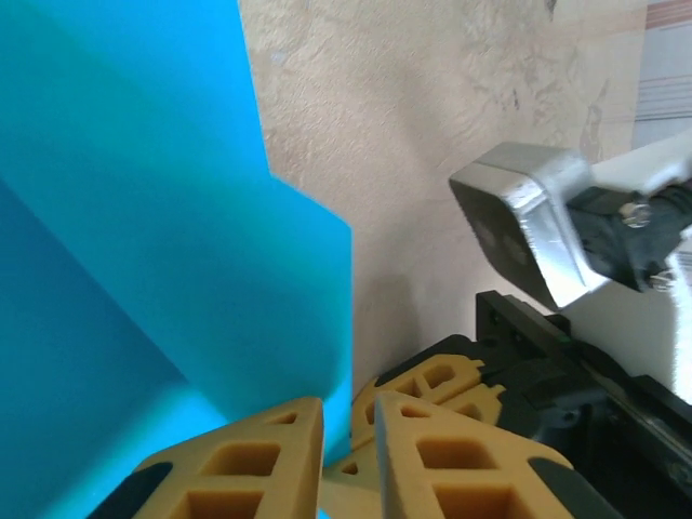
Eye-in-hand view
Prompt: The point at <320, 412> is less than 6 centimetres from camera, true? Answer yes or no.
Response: no

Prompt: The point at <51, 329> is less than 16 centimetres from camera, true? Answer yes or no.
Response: yes

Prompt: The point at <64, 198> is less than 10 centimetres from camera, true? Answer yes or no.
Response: yes

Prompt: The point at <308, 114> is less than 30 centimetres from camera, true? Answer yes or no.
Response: yes

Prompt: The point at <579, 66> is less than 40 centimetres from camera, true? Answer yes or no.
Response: yes

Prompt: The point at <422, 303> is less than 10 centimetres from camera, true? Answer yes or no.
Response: no

